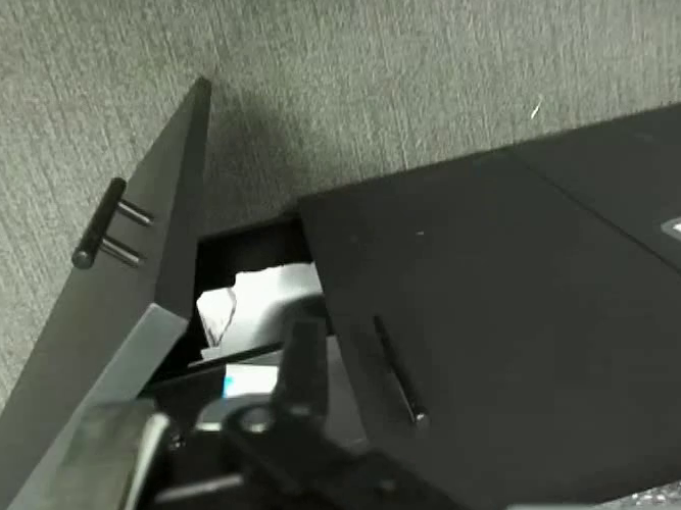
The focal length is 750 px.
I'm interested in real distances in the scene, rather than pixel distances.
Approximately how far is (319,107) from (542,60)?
1.201 feet

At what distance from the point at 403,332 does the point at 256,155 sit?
0.572m

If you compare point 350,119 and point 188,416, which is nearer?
point 188,416

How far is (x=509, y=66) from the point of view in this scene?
118.5cm

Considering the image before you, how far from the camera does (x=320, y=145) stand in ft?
3.929

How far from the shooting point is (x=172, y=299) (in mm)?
379

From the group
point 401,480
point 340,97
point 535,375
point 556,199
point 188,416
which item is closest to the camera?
point 401,480

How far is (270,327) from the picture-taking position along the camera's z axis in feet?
3.485

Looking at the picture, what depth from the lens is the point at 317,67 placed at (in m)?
1.154

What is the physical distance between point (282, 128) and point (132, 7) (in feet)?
0.880

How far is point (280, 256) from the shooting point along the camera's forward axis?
1148 millimetres

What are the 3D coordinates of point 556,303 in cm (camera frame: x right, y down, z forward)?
(20.1, 4.5, 67.9)

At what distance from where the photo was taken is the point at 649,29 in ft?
3.882

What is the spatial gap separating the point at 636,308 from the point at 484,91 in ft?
2.099

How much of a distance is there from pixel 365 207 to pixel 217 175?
0.826ft

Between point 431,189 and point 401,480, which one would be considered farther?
point 431,189

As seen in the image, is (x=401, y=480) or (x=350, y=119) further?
(x=350, y=119)

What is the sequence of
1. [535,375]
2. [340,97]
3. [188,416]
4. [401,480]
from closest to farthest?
[401,480], [535,375], [188,416], [340,97]

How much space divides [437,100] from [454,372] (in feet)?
2.214

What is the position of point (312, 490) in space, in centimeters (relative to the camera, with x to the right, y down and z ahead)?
(-0.3, 2.9, 9.2)

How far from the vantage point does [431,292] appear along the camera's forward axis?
0.772m

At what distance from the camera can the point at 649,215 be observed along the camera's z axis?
812 mm

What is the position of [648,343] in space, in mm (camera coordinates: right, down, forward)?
(246, 71, 580)
